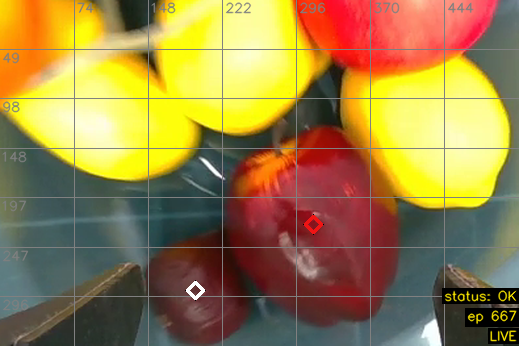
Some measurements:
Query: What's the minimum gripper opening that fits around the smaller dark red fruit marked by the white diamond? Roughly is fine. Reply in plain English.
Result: To grasp the smaller dark red fruit marked by the white diamond, the gripper must open about 4 cm.
